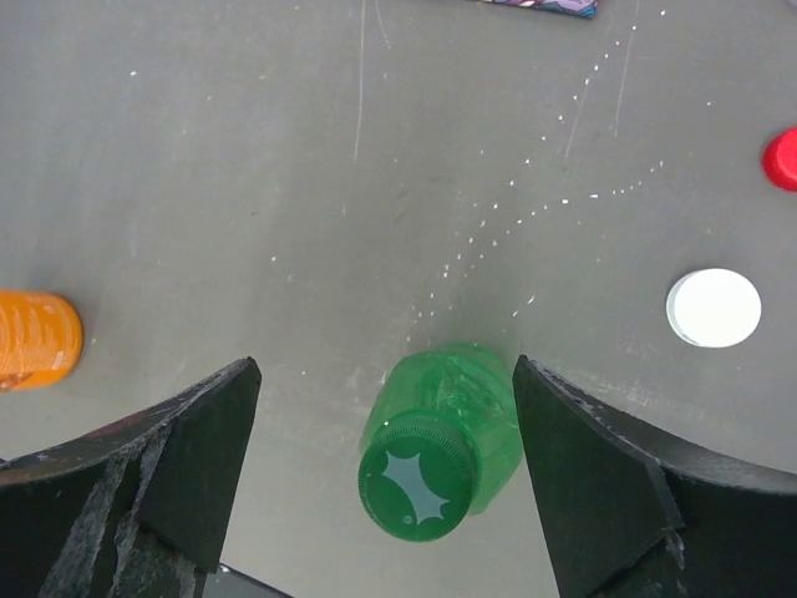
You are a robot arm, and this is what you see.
Input: Would the left-right distance between the green cap at pixel (417, 475) and the red cap at pixel (785, 158) start shrinking if the green cap at pixel (417, 475) rolled toward the right of the picture?
(A) no
(B) yes
Output: B
Input: In image pixel coordinates, with x growing rightward, does the green cap at pixel (417, 475) have a larger x value than the white cap at pixel (712, 308)?
(A) no
(B) yes
Output: A
Input: Where would you grab the white cap at pixel (712, 308), its right or left side, to pull it out toward the nearest side edge of the image?
(A) right
(B) left
Output: A
Input: If a torch held at the camera lights two identical objects, which ends up lit more weakly, the white cap at pixel (712, 308) or the green cap at pixel (417, 475)?
(A) the green cap
(B) the white cap
Output: B
Input: Rebuilding this photo as paper cutout layers, should the green cap at pixel (417, 475) be placed behind the white cap at pixel (712, 308)?
(A) no
(B) yes
Output: A
Input: Which side edge, left or right, would the red cap at pixel (785, 158) leave the frame through if it took the longest horizontal path out?
(A) left
(B) right
Output: A
